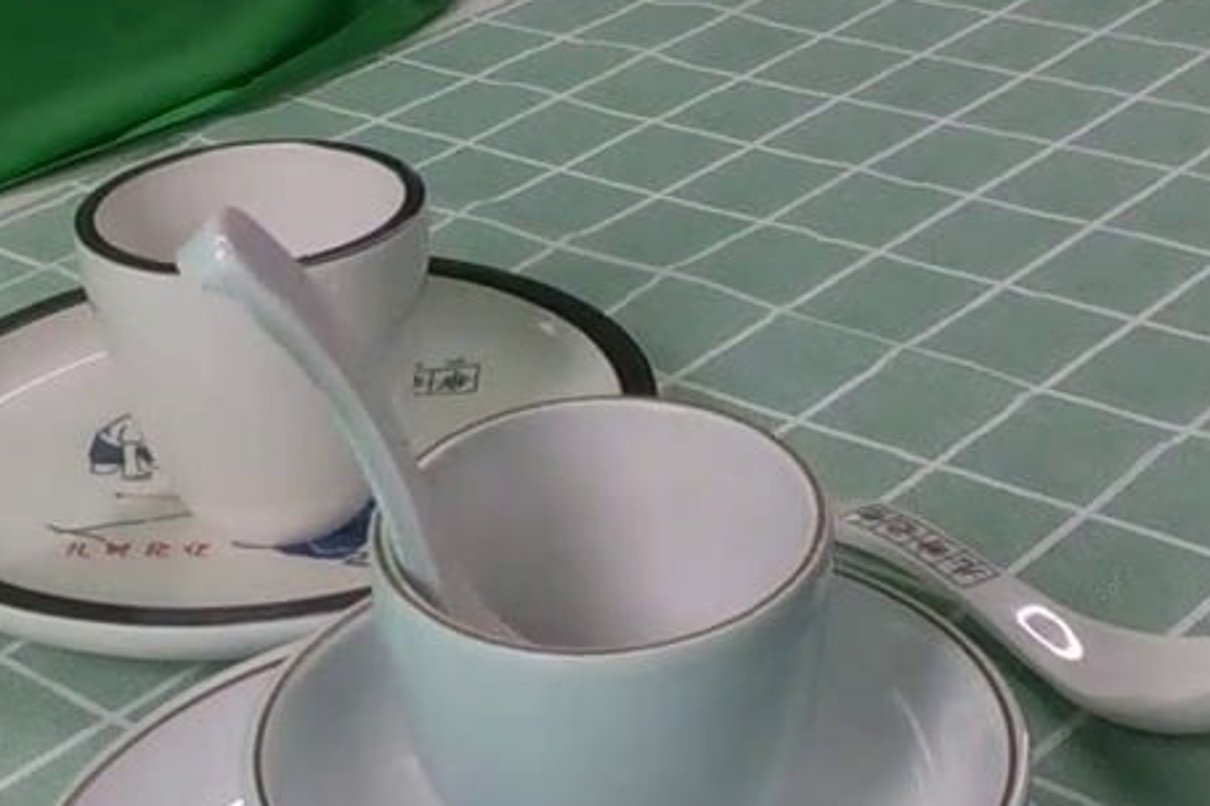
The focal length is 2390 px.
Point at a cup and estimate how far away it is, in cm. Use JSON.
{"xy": [632, 513], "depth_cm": 40.9}
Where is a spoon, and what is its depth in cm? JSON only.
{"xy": [1174, 685], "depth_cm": 45.7}
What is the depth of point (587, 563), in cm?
41.3
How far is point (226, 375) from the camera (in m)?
0.507
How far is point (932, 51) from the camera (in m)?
0.813
